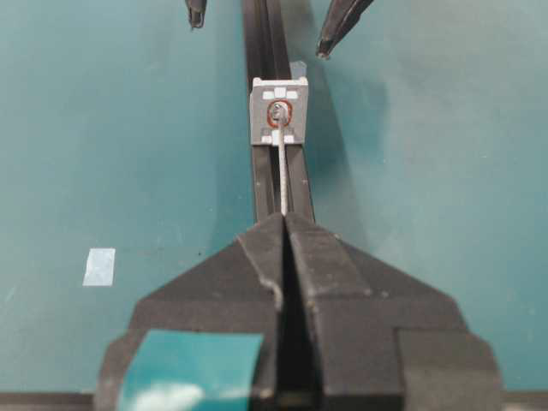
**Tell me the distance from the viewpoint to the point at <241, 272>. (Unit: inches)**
3.8 inches

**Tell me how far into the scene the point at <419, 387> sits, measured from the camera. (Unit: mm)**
68 millimeters

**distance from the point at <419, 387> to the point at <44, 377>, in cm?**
15.2 centimeters

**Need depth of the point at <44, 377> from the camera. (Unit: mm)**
184 millimeters

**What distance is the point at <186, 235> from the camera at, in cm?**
22.4 centimeters

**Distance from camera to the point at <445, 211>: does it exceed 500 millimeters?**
no

